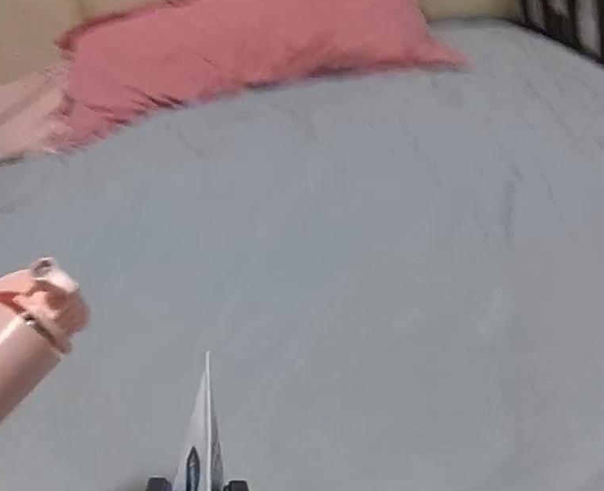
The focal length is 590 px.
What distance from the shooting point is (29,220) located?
0.670m

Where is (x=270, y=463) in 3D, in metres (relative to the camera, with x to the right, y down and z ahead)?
(-0.015, 0.113, 0.298)

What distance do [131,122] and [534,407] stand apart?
2.625 feet

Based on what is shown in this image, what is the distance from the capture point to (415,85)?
827 mm

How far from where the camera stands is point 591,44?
987 mm

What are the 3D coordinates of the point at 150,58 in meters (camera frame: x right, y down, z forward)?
(-0.254, -0.339, 1.003)

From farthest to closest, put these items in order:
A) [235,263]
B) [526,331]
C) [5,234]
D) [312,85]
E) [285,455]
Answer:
1. [312,85]
2. [5,234]
3. [235,263]
4. [526,331]
5. [285,455]

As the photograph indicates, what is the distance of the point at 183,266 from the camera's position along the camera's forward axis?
496 millimetres

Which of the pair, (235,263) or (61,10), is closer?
(235,263)

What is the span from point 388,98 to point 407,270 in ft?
1.384

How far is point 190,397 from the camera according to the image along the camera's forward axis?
1.157ft

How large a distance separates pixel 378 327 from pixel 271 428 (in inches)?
4.09

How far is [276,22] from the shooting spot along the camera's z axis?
996 millimetres

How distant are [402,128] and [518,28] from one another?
2.049 ft

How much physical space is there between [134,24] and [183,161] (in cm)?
51.2

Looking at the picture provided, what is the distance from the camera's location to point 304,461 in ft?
0.971

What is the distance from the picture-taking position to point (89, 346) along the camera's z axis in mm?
418

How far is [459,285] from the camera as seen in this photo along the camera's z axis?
0.408 m

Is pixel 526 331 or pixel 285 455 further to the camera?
pixel 526 331

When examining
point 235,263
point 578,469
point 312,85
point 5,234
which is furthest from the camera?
point 312,85

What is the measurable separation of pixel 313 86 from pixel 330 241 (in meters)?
0.481

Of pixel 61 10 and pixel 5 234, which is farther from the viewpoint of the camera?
pixel 61 10

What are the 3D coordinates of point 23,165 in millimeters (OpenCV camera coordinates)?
(-439, -143, 884)
